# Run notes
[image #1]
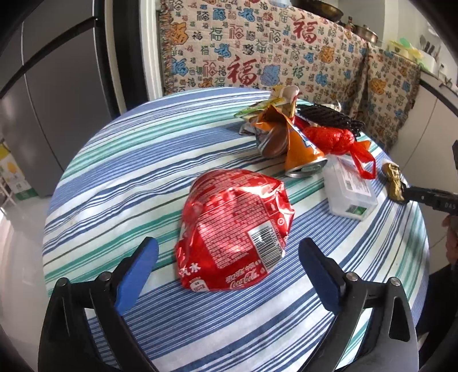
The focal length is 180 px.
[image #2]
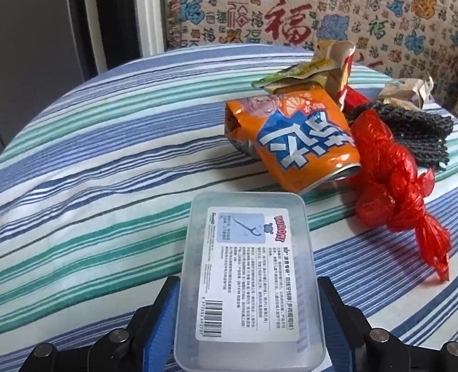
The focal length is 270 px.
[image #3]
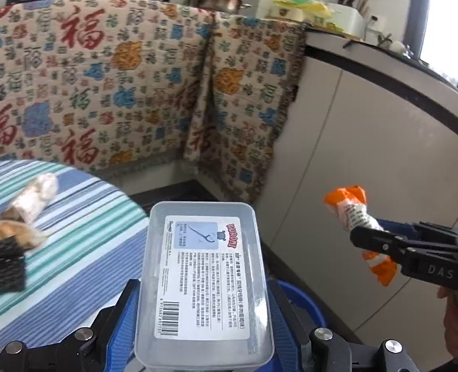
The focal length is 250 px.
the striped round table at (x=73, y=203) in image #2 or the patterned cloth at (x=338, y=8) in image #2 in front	striped round table
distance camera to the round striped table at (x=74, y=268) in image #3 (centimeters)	23
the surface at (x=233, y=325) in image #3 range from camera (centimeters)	9
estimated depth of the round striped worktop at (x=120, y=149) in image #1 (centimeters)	24
